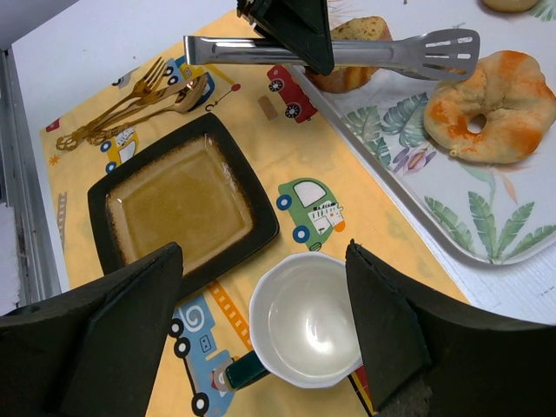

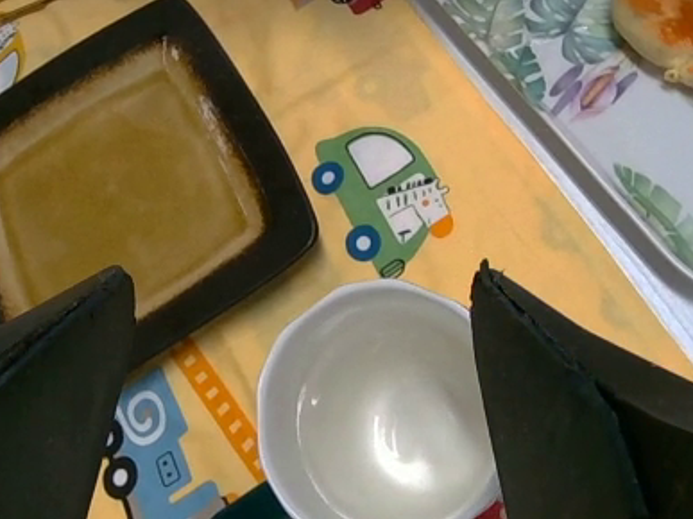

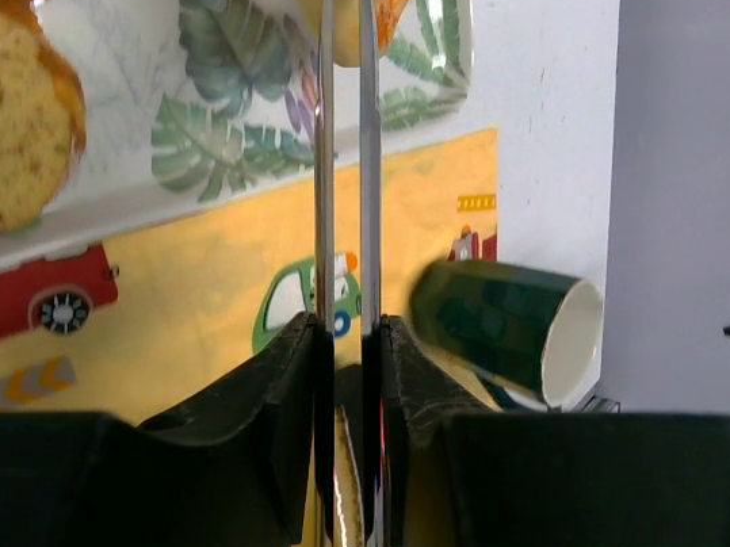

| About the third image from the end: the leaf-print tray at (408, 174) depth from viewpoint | 348 mm |
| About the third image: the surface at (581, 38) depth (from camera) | 492 mm |
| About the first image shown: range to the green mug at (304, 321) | 243 mm |
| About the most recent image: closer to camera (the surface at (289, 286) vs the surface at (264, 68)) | the surface at (264, 68) |
